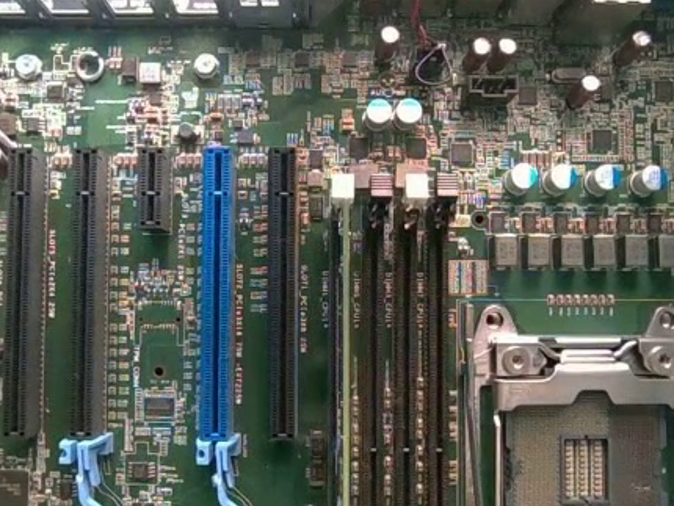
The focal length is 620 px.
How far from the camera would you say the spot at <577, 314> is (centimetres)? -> I'd say 20.1 cm.
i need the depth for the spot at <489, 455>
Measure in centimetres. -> 19.3 cm from the camera.
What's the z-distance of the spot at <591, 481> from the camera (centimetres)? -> About 19.3 cm from the camera.
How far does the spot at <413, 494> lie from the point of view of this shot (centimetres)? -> 19.0 cm, roughly.
